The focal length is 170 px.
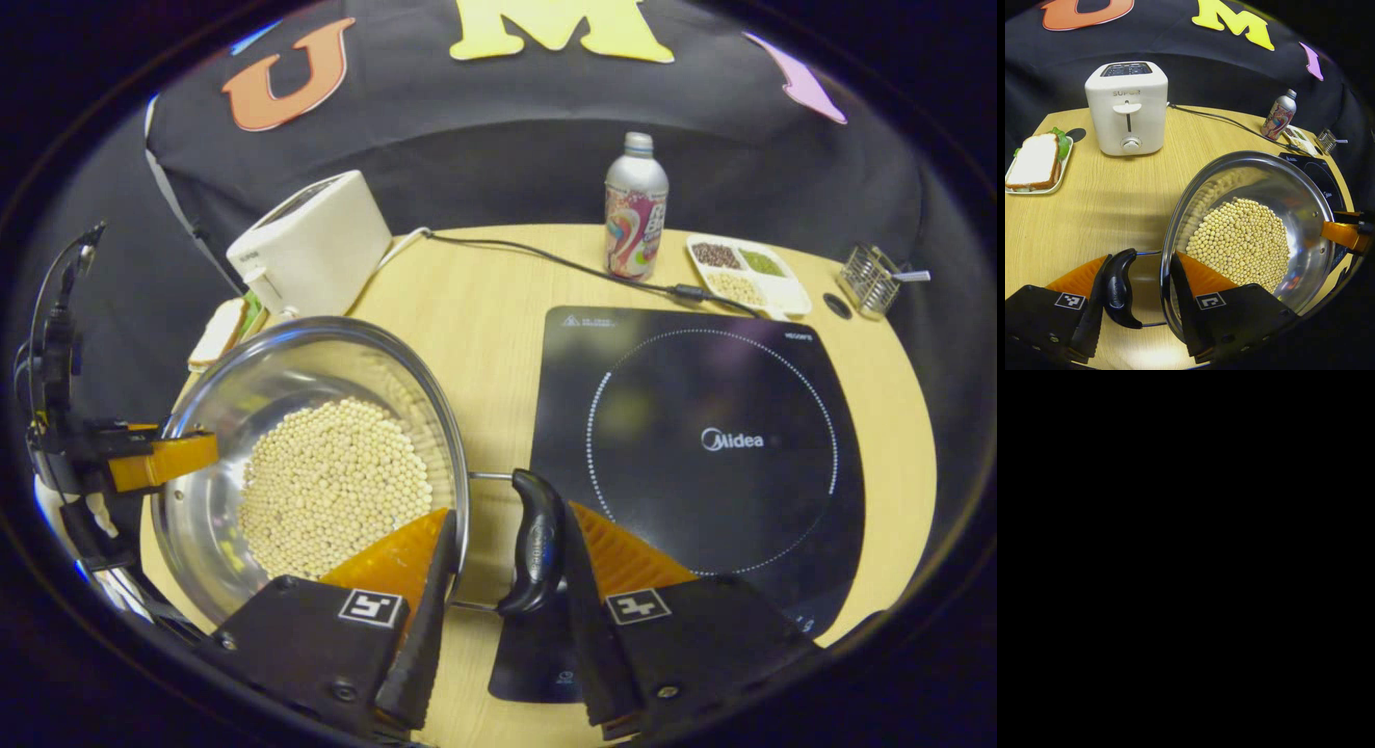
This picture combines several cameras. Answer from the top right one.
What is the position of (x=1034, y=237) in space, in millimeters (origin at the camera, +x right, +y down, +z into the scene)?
(-207, 85, 138)

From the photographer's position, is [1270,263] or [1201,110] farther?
[1201,110]

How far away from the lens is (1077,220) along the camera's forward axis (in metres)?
0.18

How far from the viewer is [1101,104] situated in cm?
16.0

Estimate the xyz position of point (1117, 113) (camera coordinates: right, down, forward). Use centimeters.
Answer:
(-8.6, -10.6, 17.6)

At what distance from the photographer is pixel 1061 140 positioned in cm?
21.2

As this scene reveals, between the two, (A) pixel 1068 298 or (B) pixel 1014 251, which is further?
(B) pixel 1014 251

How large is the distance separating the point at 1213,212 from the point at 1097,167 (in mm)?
194

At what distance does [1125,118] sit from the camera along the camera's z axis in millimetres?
188

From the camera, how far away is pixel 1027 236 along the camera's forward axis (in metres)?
0.13

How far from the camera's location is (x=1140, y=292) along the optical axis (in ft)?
0.50

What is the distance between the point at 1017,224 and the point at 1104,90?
25.4cm

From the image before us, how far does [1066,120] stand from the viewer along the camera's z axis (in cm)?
28.2

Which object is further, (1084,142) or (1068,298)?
(1084,142)

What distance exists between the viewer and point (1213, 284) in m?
0.09

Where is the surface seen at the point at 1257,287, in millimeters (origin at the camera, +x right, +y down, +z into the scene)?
(49, 71, 79)

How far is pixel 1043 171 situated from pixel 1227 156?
9.85 inches

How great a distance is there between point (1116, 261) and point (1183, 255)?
60 mm

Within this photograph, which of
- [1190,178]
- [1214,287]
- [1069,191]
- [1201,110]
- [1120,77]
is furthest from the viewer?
[1201,110]

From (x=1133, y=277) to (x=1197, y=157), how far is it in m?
0.24

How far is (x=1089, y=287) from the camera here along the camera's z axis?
0.07 meters

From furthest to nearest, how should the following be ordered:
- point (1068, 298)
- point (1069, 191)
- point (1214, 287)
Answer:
point (1069, 191) → point (1214, 287) → point (1068, 298)

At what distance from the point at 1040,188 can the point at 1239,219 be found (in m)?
0.29
